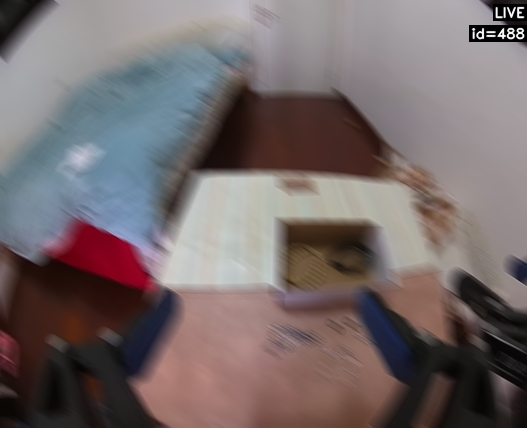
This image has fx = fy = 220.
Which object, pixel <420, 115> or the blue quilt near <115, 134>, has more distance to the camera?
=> pixel <420, 115>
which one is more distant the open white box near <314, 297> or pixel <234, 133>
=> pixel <234, 133>
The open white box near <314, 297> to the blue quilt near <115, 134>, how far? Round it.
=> 59 centimeters
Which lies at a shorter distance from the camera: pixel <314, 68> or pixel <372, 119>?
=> pixel <372, 119>
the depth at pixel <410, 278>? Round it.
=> 34 centimeters
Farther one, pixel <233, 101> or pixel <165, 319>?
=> pixel <233, 101>
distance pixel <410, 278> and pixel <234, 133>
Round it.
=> 156 centimeters
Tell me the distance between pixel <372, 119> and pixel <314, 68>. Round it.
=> 99 centimeters
